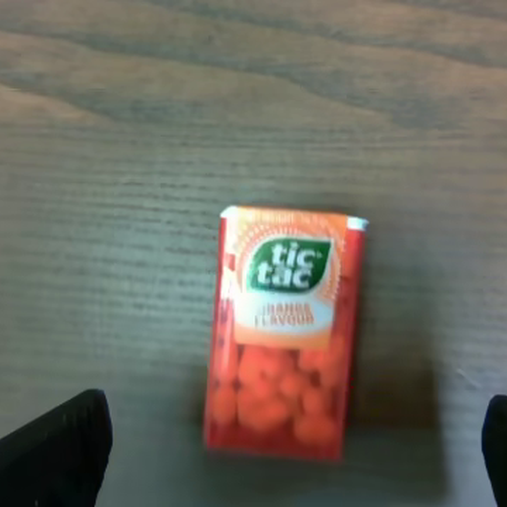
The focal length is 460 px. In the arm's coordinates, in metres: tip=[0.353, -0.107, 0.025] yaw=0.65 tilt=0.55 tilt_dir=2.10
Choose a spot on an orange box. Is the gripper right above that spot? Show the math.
Orange box: at (286, 331)
Going straight down, the gripper lands at: (287, 407)
Error right in the picture ≈ -0.001 m
Error up in the picture ≈ 0.018 m
Picture right, in the arm's axes = (cos(yaw), sin(yaw)) = (cos(0.65), sin(0.65)) = (0.796, 0.605)
Picture up, in the arm's axes = (-sin(yaw), cos(yaw)) = (-0.605, 0.796)
Move = error right × picture right + error up × picture up = -0.001 × (0.796, 0.605) + 0.018 × (-0.605, 0.796) = (-0.012, 0.014) m
Goal = tip + move = (0.353, -0.107) + (-0.012, 0.014) = (0.341, -0.093) m
Length of the move = √((-0.012)² + 0.014²) = 0.018 m
Lined up (within 0.02 m)? 0.018 < 0.02, so yes
